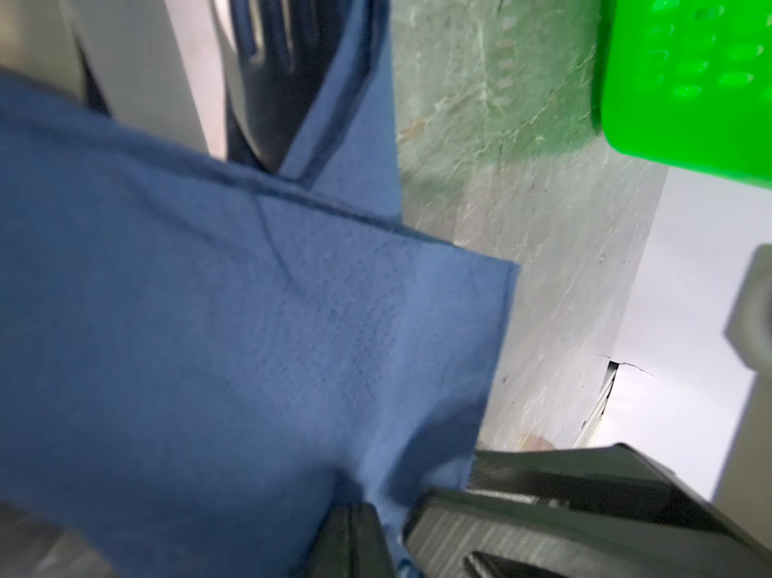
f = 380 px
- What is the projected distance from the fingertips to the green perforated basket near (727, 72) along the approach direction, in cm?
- 8.2 cm
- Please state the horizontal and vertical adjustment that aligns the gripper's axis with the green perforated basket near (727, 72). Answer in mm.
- Right 129 mm / up 99 mm
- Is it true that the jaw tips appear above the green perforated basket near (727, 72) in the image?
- No
